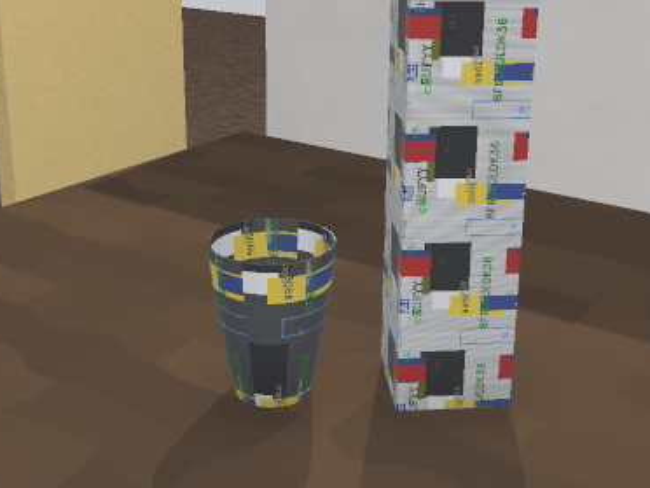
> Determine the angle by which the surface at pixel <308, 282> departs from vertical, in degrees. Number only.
6
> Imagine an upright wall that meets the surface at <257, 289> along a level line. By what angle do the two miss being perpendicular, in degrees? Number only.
84
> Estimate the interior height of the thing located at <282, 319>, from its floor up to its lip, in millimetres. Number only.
92
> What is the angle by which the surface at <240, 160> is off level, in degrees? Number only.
0
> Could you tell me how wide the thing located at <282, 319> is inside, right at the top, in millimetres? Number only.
71
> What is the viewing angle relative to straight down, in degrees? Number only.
69
